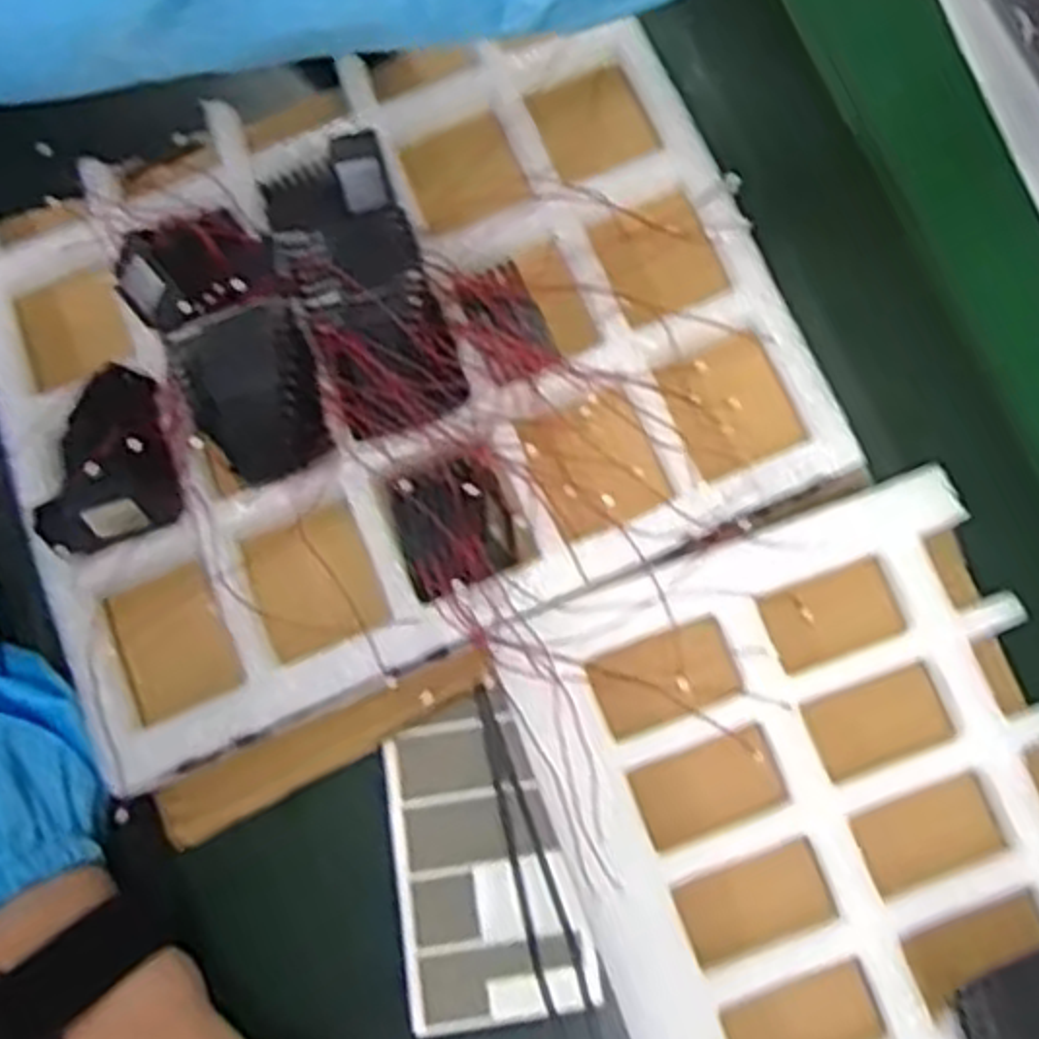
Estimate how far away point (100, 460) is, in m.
0.34
